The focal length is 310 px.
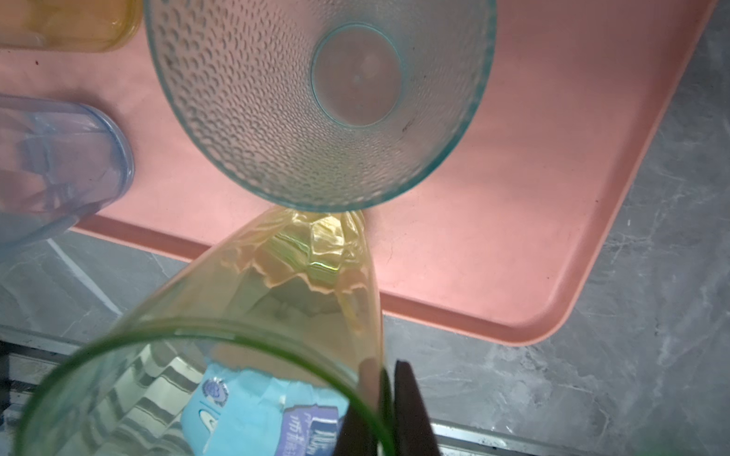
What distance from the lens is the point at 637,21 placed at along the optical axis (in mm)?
158

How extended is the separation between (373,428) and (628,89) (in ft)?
0.708

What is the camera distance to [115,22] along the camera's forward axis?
157 millimetres

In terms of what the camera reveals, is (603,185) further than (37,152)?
Yes

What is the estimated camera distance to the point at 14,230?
13.7 centimetres

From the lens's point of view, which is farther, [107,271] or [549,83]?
[107,271]

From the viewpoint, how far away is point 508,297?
216 millimetres

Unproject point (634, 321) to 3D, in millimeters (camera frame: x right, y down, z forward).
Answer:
(196, 63, 223)

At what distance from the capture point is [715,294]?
0.699 ft

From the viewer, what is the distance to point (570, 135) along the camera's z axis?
0.180 meters

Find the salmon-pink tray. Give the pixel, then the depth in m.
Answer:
(594,133), 0.178 m

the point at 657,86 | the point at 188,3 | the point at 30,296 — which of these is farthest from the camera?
the point at 30,296

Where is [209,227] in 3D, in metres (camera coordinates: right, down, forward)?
(-0.100, -0.001, 0.210)

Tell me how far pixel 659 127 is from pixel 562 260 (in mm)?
96

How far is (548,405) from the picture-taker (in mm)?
249

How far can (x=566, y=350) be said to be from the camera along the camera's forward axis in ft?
0.762

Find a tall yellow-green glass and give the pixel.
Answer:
(284,287)

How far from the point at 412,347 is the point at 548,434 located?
0.136 meters

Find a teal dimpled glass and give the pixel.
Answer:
(319,70)

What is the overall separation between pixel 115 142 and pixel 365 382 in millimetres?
195
